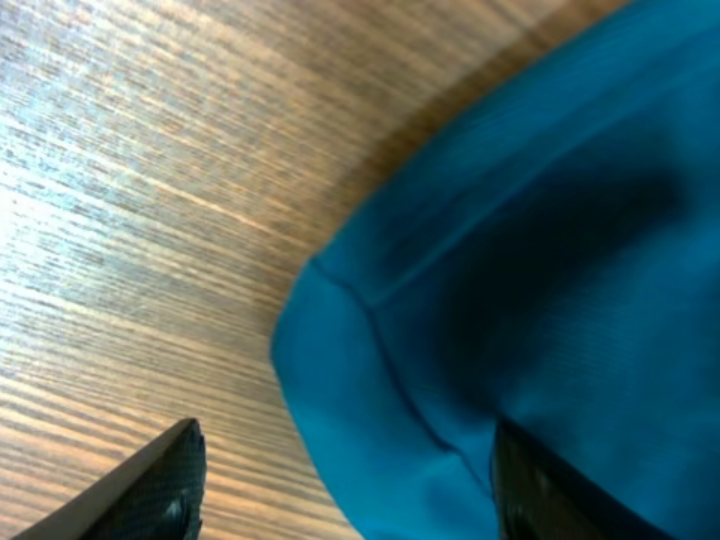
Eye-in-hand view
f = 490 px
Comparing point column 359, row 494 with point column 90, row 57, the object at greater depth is point column 359, row 494.
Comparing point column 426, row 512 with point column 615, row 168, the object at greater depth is point column 426, row 512.
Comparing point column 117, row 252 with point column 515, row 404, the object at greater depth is point column 515, row 404.
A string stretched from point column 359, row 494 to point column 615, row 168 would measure 10.7 centimeters.
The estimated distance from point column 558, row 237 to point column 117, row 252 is 9.3 centimeters.
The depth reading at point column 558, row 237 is 10.4 centimeters.
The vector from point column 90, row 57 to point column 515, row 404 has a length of 11.7 centimeters.
